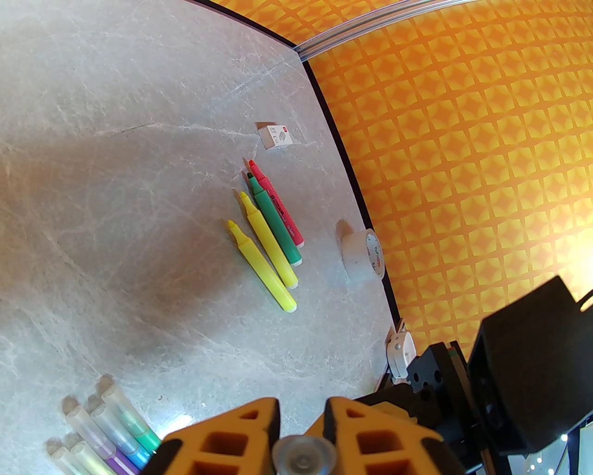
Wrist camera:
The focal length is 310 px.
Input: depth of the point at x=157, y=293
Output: 22 centimetres
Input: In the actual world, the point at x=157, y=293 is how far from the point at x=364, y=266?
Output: 36 centimetres
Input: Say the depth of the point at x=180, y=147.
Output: 27 centimetres
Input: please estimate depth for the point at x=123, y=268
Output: 20 centimetres
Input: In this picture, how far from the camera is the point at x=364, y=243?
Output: 50 centimetres
